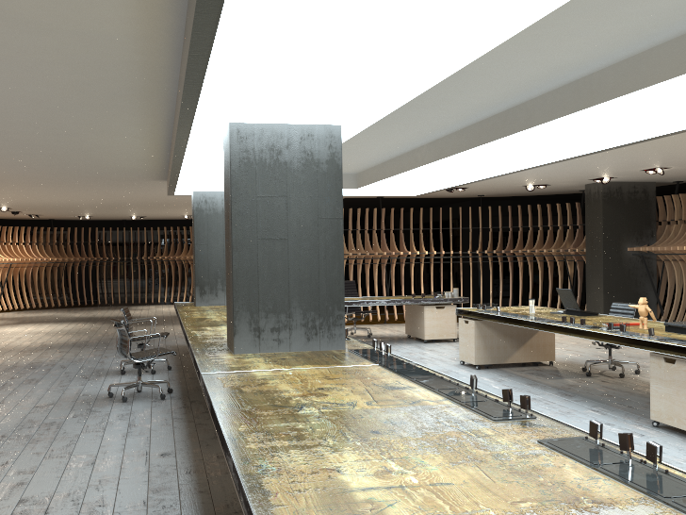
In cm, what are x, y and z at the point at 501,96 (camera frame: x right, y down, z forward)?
(130, -131, 681)

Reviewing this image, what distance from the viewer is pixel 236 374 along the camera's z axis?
17.6ft

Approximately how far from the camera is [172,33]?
4.81 m

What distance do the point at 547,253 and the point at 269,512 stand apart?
15621mm

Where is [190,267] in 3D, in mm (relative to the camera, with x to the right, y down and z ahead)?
(-4883, 322, 26950)

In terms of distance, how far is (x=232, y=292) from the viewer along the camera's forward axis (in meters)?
6.51

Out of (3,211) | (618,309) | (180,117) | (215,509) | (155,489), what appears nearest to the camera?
(215,509)

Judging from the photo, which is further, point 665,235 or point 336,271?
point 665,235

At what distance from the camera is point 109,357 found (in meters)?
12.9

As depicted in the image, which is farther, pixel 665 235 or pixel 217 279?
pixel 665 235

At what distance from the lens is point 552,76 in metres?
6.07

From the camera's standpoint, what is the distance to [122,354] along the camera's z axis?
924 cm

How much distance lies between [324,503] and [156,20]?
9.87 feet

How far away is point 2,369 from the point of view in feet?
38.2

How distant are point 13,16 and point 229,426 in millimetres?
2470

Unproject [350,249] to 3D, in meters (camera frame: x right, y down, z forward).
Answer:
(0.16, -0.17, 18.09)

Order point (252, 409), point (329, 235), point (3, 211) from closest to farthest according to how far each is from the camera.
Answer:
point (252, 409)
point (329, 235)
point (3, 211)

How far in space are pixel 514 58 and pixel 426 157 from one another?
420 centimetres

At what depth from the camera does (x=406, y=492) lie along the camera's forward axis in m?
2.62

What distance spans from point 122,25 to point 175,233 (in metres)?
25.4

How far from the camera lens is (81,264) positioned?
2664 cm

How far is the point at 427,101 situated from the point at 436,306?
739 centimetres
